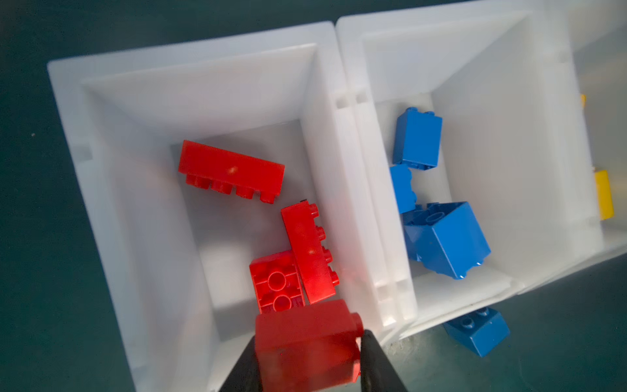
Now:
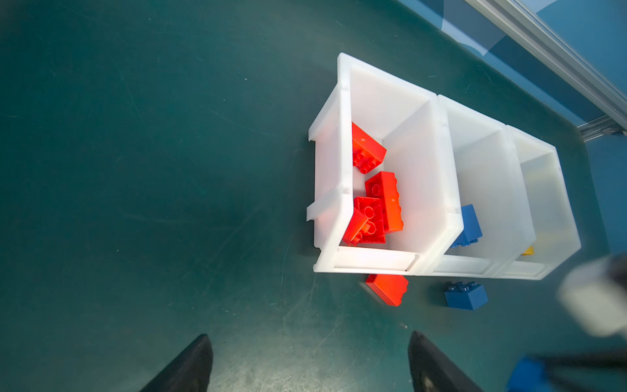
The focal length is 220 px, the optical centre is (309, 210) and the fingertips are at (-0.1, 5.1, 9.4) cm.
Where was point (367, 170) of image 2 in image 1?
[269, 201]
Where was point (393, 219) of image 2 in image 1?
[314, 287]
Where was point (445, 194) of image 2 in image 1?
[373, 266]
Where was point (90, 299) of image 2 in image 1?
out of view
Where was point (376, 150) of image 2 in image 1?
[263, 174]
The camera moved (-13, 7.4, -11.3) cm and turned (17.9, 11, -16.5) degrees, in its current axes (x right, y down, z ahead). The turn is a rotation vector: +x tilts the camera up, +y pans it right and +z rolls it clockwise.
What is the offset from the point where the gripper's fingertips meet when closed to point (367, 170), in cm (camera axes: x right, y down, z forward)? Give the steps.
Same point in image 1: (269, 201)
Lens distortion: small
Without the rotation = (269, 201) rotated by (-17.9, -11, 16.5) degrees = (216, 253)
Shift in x = 216 - 367 = -151 px
Pixels from centre = 216 - 309 = -93 px
Depth = (focal length × move right - pixels from centre × move ahead) / shift = (220 × (-13) - (-93) × (-11.3)) / (-151) = (-2860 - 1050.9) / (-151) = -3910.9 / (-151) = 25.9 cm
Right of the camera ≈ 6.8 cm
Down from the camera ≈ -4.3 cm
From the fingertips = (right, down, depth) - fingertips = (6.8, -4.3, 25.9) - (-0.1, 5.1, 9.4) = (6.9, -9.4, 16.5) cm
If I closed now, would that point be between the fingertips? no
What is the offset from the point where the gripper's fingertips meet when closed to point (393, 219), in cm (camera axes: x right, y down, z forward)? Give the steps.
Same point in image 1: (314, 287)
Lens distortion: small
Without the rotation = (314, 287) rotated by (-17.9, -11, 16.5) degrees = (230, 371)
Shift in x = 230 - 393 = -163 px
Pixels from centre = 230 - 309 = -79 px
Depth = (focal length × move right - pixels from centre × move ahead) / shift = (220 × (-13) - (-79) × (-11.3)) / (-163) = (-2860 - 892.7) / (-163) = -3752.7 / (-163) = 23.0 cm
Right of the camera = (x - centre x) × depth / focal length = (393 - 309) × 23.0 / 220 = 8.8 cm
Down from the camera = (y - centre y) × depth / focal length = (219 - 210) × 23.0 / 220 = 0.9 cm
From the fingertips = (right, down, depth) - fingertips = (8.8, 0.9, 23.0) - (-0.1, 5.1, 9.4) = (8.9, -4.2, 13.6) cm
If I closed now, would that point be between the fingertips? no
